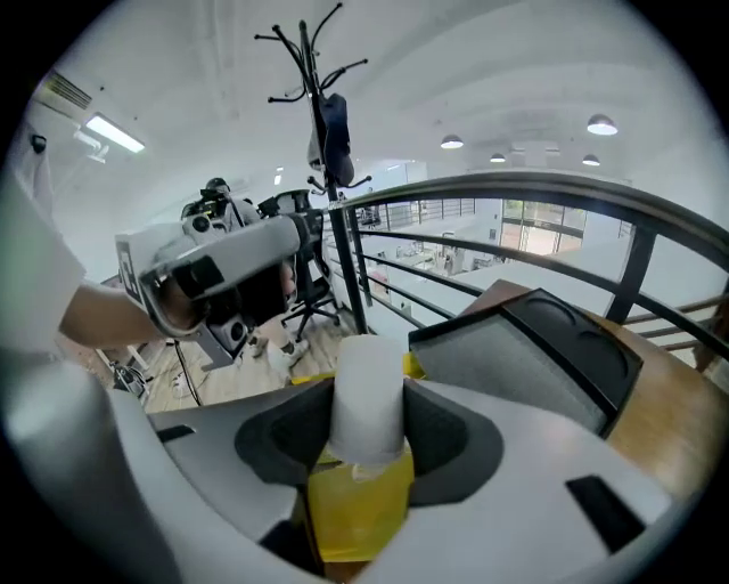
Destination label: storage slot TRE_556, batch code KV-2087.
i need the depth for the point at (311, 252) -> 1195mm
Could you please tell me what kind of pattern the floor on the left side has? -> Pale wood-grain planks
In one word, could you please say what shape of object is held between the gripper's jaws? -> Cylinder
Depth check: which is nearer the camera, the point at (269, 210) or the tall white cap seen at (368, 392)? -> the tall white cap seen at (368, 392)
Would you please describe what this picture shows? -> A wide-angle view of a gripper holding a white cylinder above something yellow, with a dark railing, a coat rack and a bright indoor space behind it.
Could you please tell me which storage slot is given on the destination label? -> TRE_556
